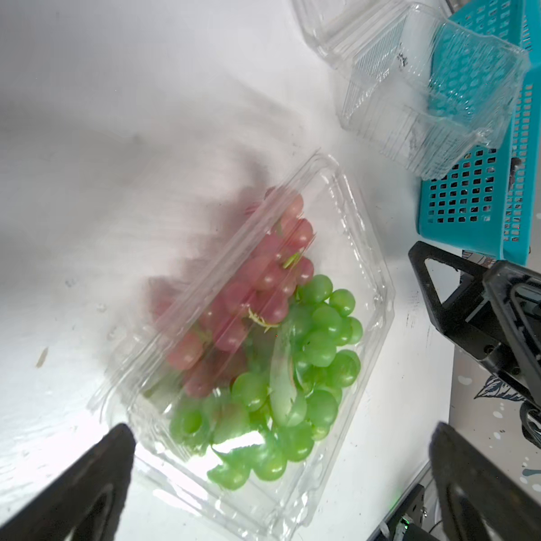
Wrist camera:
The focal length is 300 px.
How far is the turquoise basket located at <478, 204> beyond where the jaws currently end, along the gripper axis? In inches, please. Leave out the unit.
11.5
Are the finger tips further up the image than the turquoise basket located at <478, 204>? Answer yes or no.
No.
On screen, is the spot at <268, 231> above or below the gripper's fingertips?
Above.
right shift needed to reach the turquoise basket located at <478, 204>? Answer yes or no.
Yes.
